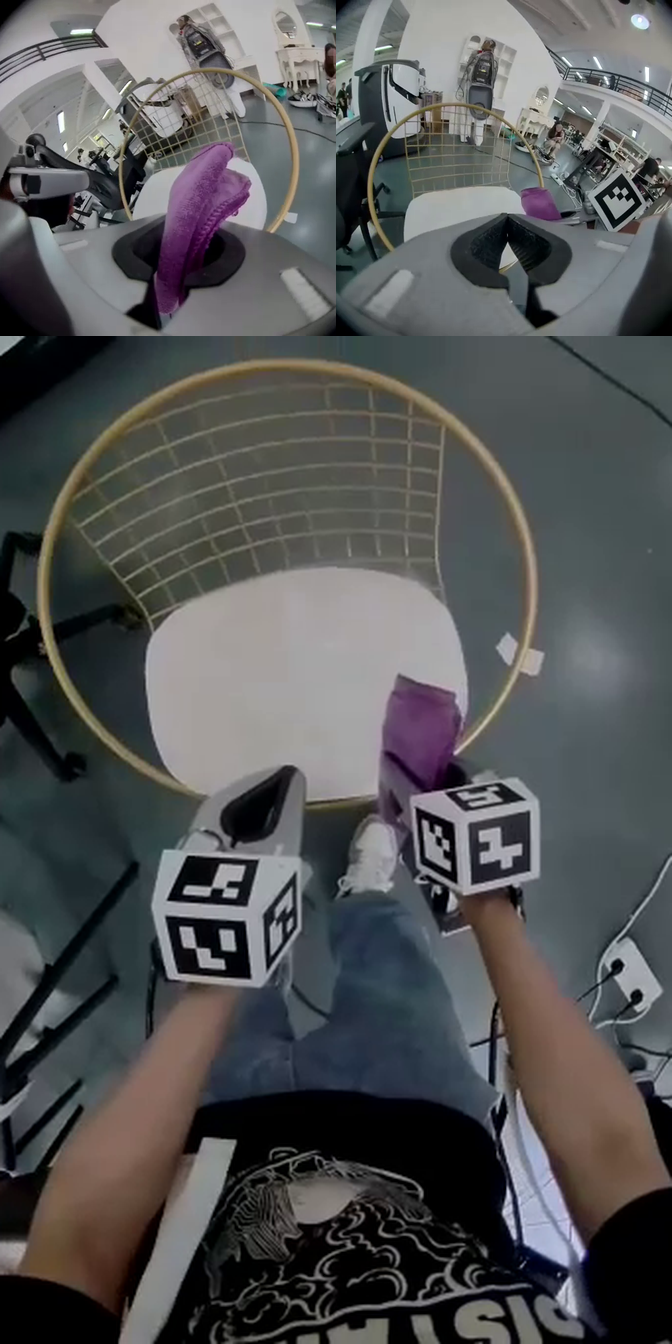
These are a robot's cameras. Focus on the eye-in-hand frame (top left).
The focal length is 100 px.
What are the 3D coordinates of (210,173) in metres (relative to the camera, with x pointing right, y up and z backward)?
(0.031, -0.004, -0.069)

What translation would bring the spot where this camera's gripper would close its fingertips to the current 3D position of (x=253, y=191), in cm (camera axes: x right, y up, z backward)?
(17.3, -0.1, -5.6)

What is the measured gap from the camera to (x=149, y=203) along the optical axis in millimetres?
350

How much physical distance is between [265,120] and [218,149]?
1.349 m

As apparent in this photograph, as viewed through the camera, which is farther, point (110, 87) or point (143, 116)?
point (110, 87)

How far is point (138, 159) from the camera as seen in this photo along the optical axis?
778mm

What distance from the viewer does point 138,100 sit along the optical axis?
3.698ft

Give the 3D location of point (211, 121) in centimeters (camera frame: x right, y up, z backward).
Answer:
(69.7, 76.0, -142.4)

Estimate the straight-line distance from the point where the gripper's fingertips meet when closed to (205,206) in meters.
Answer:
0.053

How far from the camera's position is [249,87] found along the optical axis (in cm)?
120.5

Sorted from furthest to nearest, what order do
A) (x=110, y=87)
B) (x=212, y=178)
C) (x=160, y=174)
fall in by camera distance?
(x=110, y=87), (x=160, y=174), (x=212, y=178)

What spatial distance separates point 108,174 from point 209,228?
1.208 m

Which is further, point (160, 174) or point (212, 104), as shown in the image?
point (212, 104)

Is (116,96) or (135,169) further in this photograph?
(116,96)

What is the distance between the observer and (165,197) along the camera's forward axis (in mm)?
344

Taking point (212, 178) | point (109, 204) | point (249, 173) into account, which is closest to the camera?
point (212, 178)

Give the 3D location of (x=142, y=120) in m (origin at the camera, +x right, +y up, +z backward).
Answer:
(-0.358, 0.649, -1.284)

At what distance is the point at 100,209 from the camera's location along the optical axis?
1485mm

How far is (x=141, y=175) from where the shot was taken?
2.441 feet

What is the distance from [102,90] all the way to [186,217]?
248.3 cm

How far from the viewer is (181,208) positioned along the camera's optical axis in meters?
0.064

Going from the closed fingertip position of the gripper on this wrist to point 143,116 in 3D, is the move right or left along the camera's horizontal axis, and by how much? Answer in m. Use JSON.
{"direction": "left", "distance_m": 0.343}

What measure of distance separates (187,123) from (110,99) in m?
1.564

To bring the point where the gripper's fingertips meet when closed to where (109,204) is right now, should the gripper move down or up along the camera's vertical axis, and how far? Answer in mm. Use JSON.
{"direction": "down", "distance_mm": 215}

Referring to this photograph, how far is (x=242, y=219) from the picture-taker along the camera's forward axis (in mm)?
152
